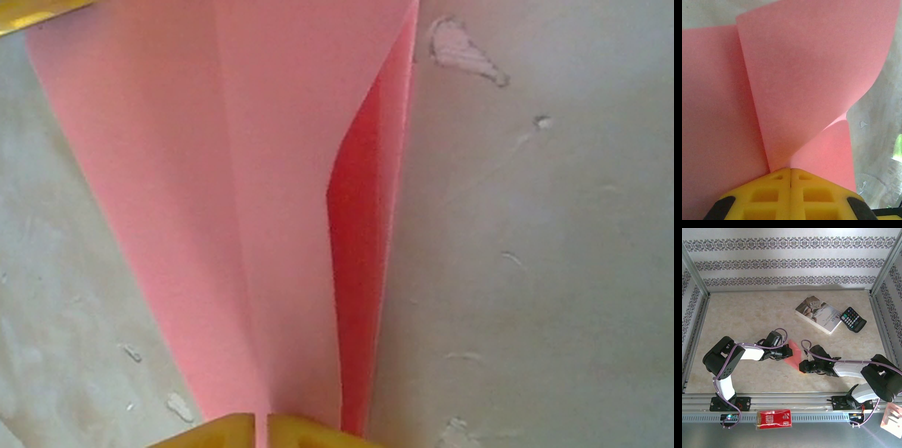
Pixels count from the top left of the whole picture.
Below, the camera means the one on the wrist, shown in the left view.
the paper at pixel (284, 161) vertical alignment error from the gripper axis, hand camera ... Up 4.1 cm.
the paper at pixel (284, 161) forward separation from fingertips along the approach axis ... 2.0 cm.
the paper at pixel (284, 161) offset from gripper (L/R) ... Right 0.3 cm.
